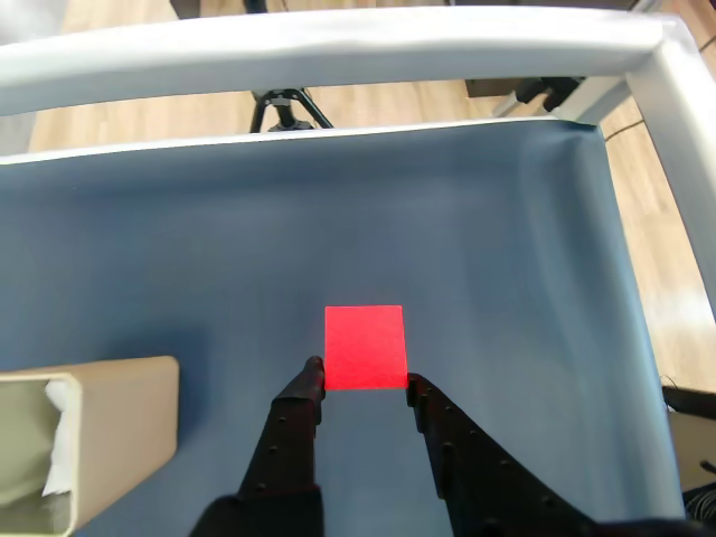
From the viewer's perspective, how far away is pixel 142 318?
246 mm

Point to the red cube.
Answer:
[365, 346]

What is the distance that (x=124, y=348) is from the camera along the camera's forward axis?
0.243 meters
